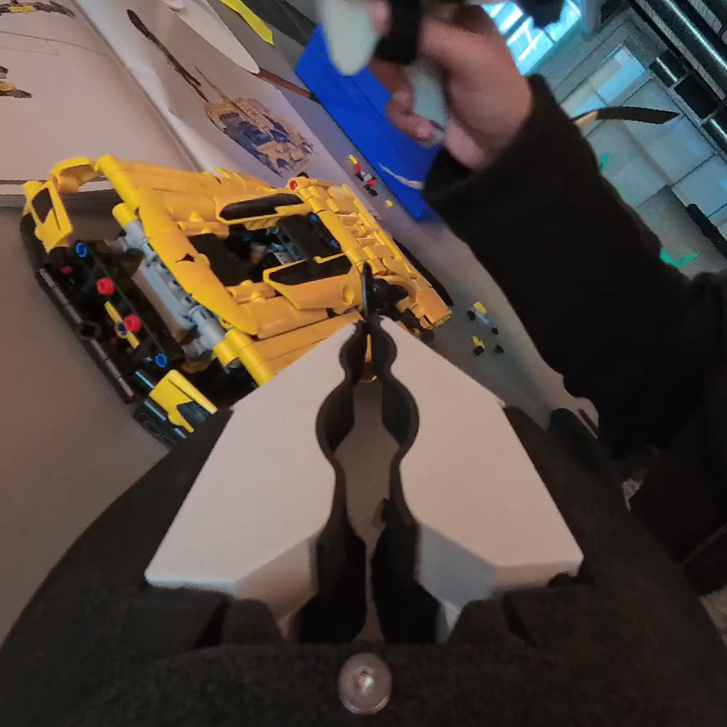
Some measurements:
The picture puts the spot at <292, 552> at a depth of 67 mm.
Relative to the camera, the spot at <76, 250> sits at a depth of 162 mm.
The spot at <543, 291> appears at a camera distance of 365 mm.
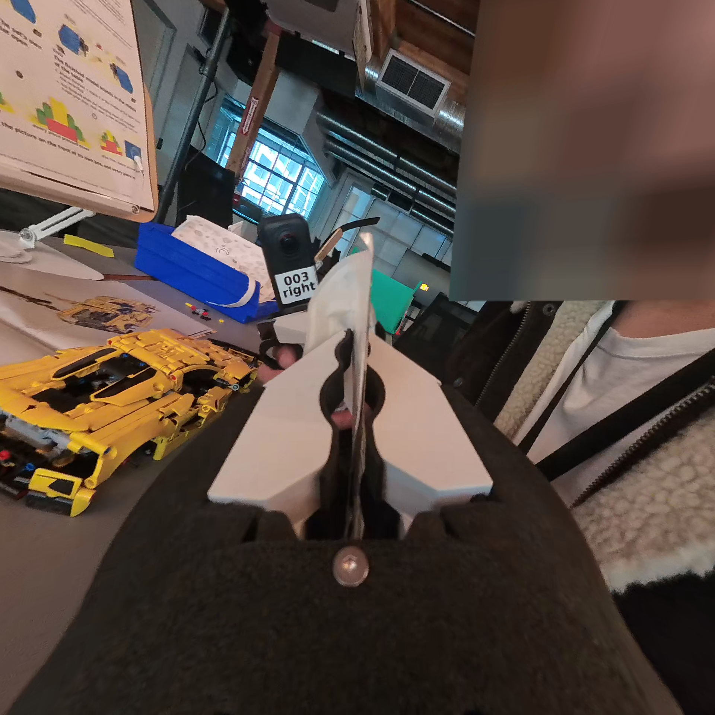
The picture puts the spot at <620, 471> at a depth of 195 mm.
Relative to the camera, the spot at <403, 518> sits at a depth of 75 mm.
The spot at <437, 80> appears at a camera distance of 2939 mm.
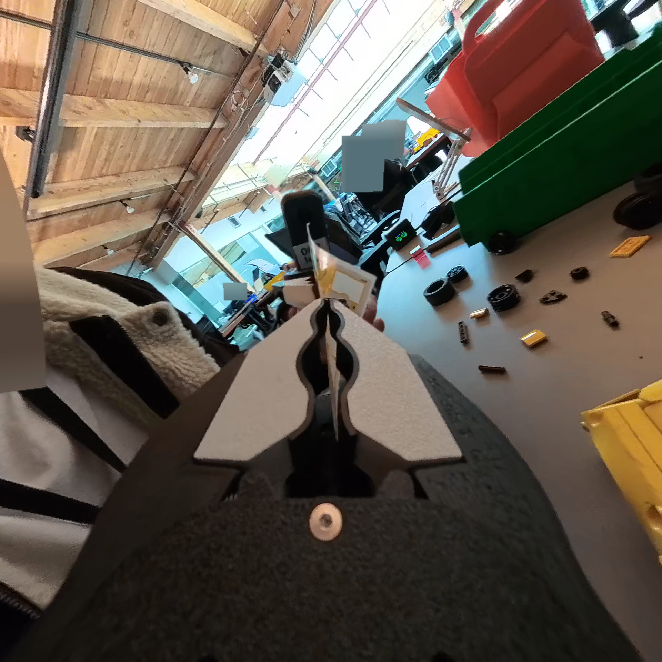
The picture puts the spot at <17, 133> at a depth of 2510 mm.
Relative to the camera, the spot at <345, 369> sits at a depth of 105 mm.
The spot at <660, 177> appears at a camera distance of 272 mm.
